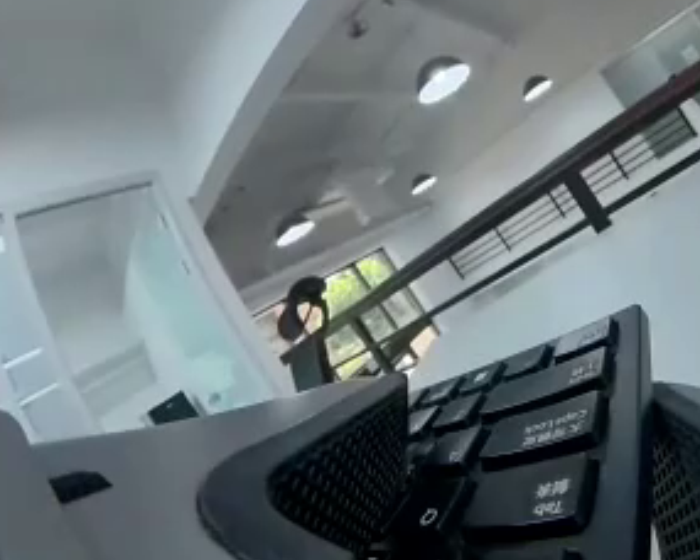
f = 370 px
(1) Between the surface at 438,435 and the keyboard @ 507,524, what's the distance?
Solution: About 4.4 cm
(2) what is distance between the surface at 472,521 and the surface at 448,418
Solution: About 3.8 cm
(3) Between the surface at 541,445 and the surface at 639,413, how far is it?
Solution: About 2.4 cm
